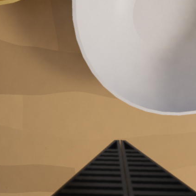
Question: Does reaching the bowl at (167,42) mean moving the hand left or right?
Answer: right

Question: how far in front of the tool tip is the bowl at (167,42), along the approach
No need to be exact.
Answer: 11 cm

